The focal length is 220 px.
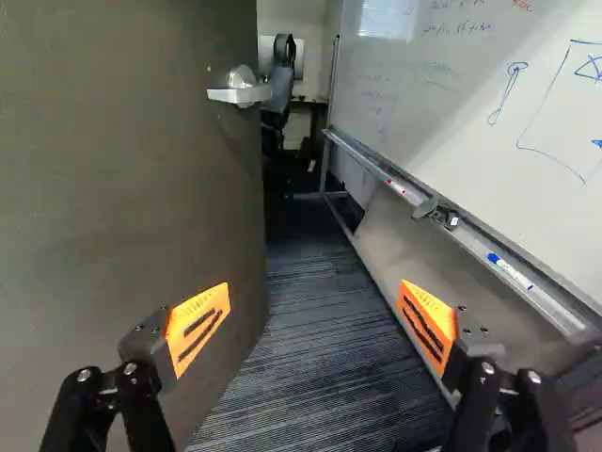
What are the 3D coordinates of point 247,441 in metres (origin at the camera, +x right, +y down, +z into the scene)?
(-0.212, 0.713, 0.768)

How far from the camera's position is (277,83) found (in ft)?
6.023

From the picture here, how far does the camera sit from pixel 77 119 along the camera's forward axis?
26.6 cm

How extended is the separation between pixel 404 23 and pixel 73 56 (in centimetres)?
112.6

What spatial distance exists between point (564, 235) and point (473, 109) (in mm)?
421

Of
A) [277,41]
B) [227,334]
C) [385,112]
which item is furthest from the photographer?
[277,41]

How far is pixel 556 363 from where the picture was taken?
60.1cm

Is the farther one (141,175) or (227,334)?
(227,334)

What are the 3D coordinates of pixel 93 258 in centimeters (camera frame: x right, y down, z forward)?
(-32.0, 3.3, 32.8)

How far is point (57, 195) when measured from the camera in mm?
270

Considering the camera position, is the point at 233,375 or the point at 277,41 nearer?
the point at 233,375

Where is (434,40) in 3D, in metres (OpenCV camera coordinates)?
(0.436, -0.679, 0.762)

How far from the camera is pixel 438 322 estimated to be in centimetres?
12.8

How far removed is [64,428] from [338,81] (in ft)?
6.101

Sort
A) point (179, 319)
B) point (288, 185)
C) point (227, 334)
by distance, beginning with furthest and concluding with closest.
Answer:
1. point (288, 185)
2. point (227, 334)
3. point (179, 319)

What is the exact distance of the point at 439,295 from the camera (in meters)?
0.992

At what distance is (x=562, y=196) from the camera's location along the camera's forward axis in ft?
1.573

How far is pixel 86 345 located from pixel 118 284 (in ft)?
0.335

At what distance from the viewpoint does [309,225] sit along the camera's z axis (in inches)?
73.61

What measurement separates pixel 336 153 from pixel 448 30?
1.706 metres

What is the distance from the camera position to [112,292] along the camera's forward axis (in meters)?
0.368

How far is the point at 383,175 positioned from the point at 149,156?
3.056 ft

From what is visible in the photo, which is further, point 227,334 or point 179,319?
point 227,334
